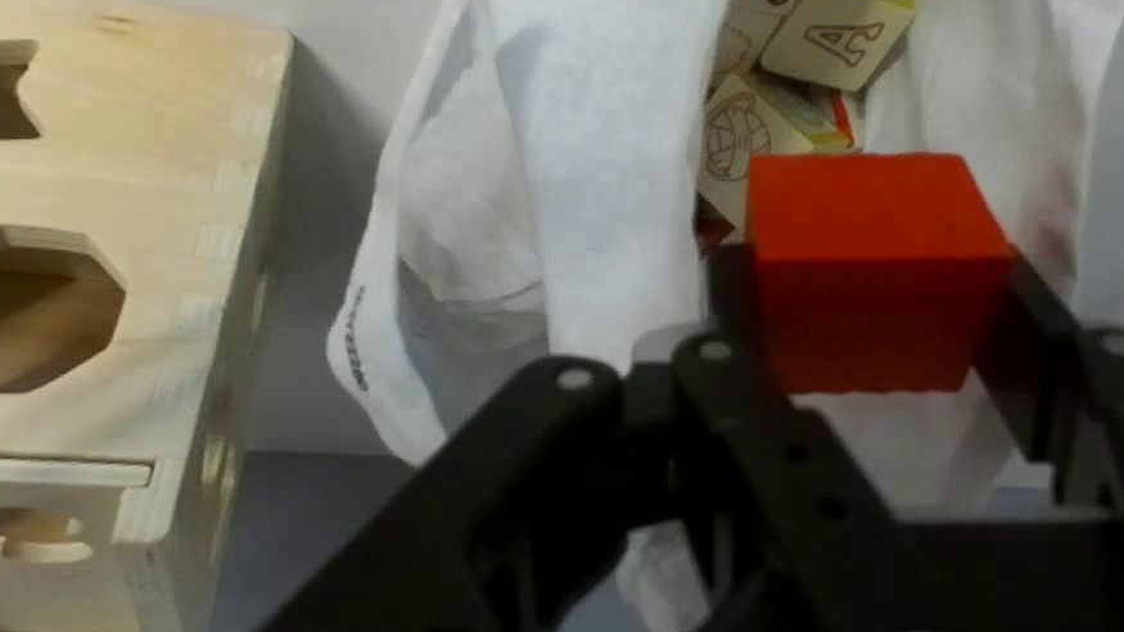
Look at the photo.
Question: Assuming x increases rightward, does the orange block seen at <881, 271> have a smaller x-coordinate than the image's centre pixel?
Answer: no

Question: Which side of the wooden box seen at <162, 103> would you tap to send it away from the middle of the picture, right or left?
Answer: right

